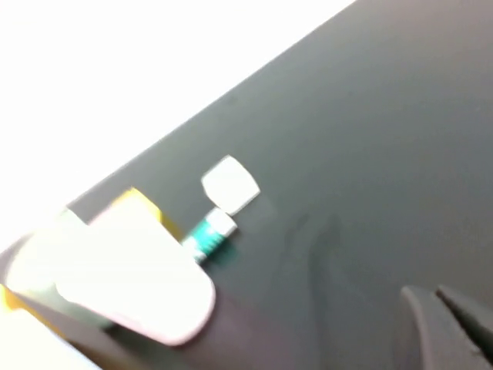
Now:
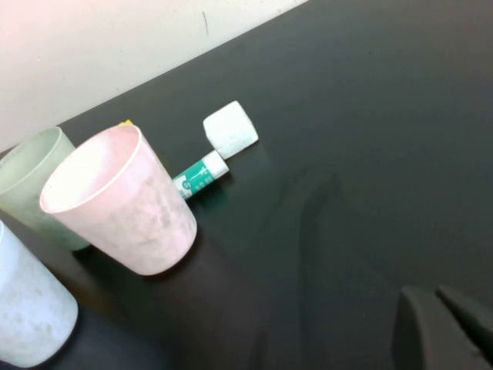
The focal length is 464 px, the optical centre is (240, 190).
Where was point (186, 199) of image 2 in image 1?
[200, 262]
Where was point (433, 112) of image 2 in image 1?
[419, 140]
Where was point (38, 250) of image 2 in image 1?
[67, 333]
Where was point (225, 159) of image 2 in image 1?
[232, 216]
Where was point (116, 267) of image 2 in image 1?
[143, 339]
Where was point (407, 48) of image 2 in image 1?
[385, 81]
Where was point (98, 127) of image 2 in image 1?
[107, 200]
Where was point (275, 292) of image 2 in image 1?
[299, 343]
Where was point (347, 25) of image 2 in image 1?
[325, 67]
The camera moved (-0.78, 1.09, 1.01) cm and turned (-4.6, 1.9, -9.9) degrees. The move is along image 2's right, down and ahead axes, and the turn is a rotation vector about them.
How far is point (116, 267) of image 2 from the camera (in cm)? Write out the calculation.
In image 1: (143, 339)
Lens distortion: small
With the camera's turn undone = (143, 339) rotated by (4.6, -1.9, 9.9) degrees = (108, 280)
Shift in y = 280 - 267 = 13 px
Pixels from centre = 280 - 190 = 90 px
Depth = (focal length * move down - pixels from centre * move ahead) / shift = (464 * 1.09 - 90 * 1.01) / 13 = (505.76 - 90.9) / 13 = 414.86 / 13 = 31.9 cm
